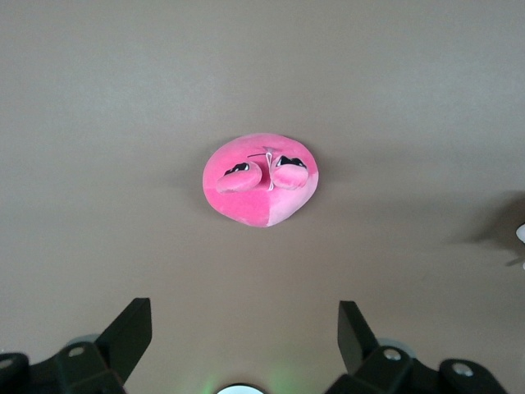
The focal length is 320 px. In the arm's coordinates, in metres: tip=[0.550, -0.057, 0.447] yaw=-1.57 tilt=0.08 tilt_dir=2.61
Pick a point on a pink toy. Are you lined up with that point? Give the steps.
Pink toy: at (259, 176)
Spot straight below the gripper: (266, 209)
Offset right in the image ≈ -0.006 m
Offset up in the image ≈ 0.052 m
Image right, in the arm's axes = (cos(yaw), sin(yaw)) = (cos(-1.57), sin(-1.57)) = (0.001, -1.000)
Image up, in the arm's axes = (-sin(yaw), cos(yaw)) = (1.000, 0.001)
Move = offset right × image right + offset up × image up = -0.006 × (0.001, -1.000) + 0.052 × (1.000, 0.001) = (0.052, 0.006) m
Goal = tip + move = (0.550, -0.057) + (0.052, 0.006) = (0.602, -0.051) m
Length of the move = √(0.052² + 0.006²) = 0.052 m
Lined up (within 0.02 m)? 0.052 ≥ 0.02, so no
